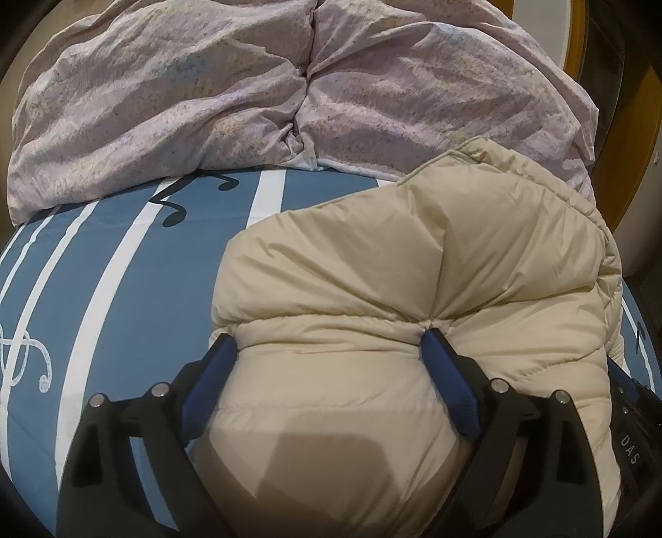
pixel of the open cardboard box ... no open cardboard box visible
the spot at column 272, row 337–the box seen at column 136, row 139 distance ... not found
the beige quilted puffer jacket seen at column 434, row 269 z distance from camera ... 10 cm
